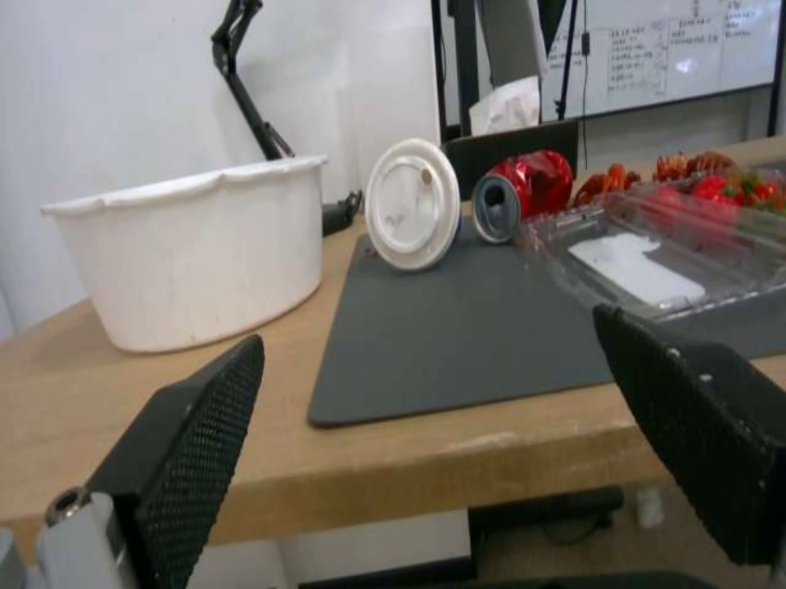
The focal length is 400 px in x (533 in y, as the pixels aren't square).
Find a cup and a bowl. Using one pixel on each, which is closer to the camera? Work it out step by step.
Cup: at (412, 205), depth ≈ 35.8 cm
Bowl: at (196, 246), depth ≈ 27.9 cm
Comparison: 27.9 < 35.8
Closer to the camera: bowl
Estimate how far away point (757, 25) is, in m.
2.36
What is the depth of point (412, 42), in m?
0.71
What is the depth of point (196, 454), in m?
0.08
